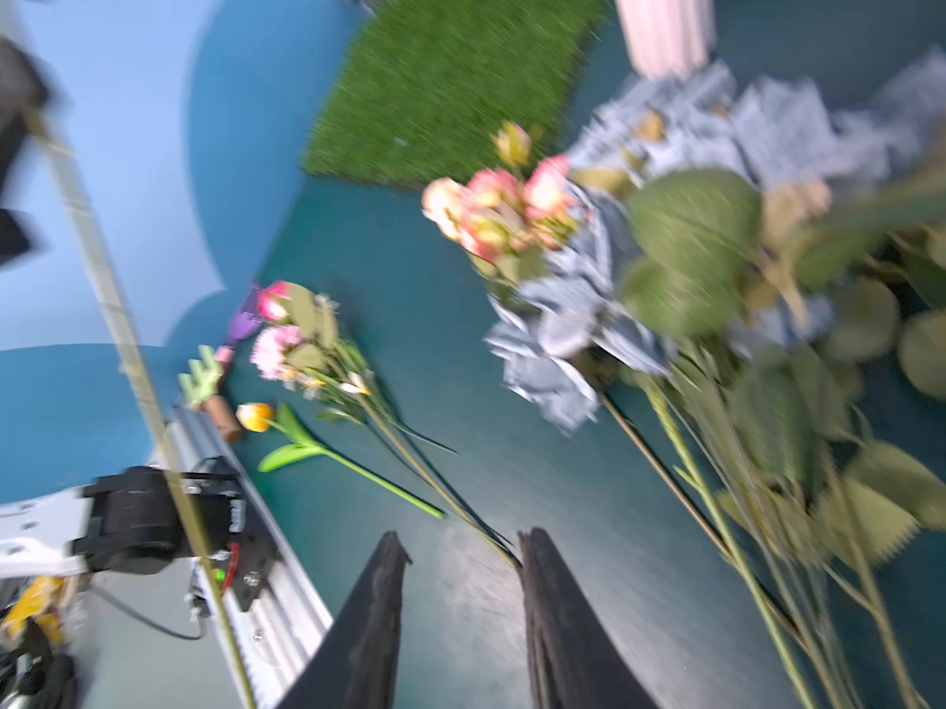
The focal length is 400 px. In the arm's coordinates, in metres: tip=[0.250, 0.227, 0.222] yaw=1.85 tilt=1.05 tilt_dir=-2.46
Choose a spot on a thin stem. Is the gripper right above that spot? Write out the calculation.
Thin stem: at (901, 670)
Where the gripper would land: (641, 554)
Error right in the picture ~ 0.102 m
Error up in the picture ~ -0.043 m
Picture right, in the arm's axes = (cos(yaw), sin(yaw)) = (cos(1.85), sin(1.85)) = (-0.276, 0.961)
Picture up, in the arm's axes = (-sin(yaw), cos(yaw)) = (-0.961, -0.276)
Move = error right * picture right + error up * picture up = 0.102 * (-0.276, 0.961) + (-0.043) * (-0.961, -0.276) = (0.013, 0.110) m
Goal = tip + move = (0.250, 0.227) + (0.013, 0.110) = (0.263, 0.337) m
Distance to move = sqrt(0.013**2 + 0.110**2) = 0.111 m
Lined up (within 0.02 m)? 0.111 >= 0.02, so no
